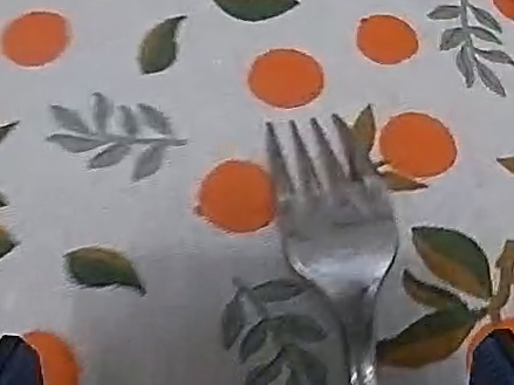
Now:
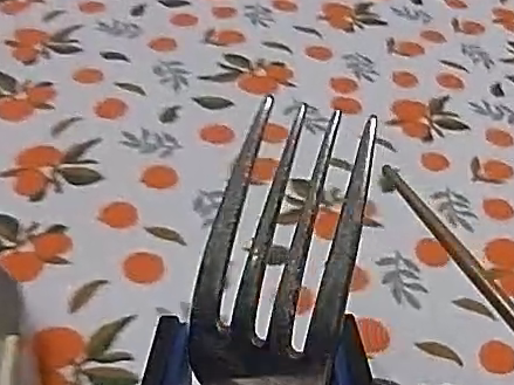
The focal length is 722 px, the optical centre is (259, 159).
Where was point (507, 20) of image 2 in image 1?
out of view
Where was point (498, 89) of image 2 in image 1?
out of view
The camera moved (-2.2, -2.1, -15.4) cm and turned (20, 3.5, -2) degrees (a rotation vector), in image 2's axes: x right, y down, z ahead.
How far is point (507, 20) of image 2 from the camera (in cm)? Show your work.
Same point in image 1: out of view, so can't triangulate
Estimated depth ≈ 62.2 cm
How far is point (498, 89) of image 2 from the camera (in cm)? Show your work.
Same point in image 1: out of view, so can't triangulate
Estimated depth ≈ 52.9 cm
